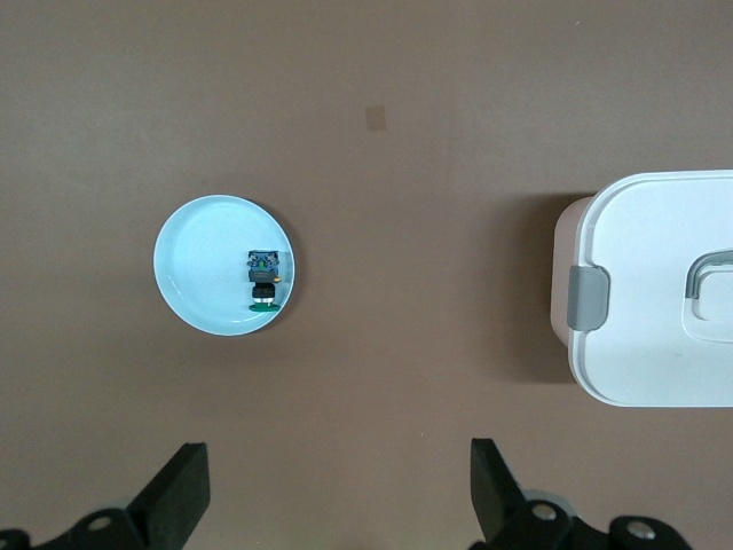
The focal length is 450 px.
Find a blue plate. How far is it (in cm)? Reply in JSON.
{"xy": [204, 241], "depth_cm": 58.7}
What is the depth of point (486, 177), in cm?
56.4
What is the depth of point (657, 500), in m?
0.639
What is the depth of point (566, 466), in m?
0.633
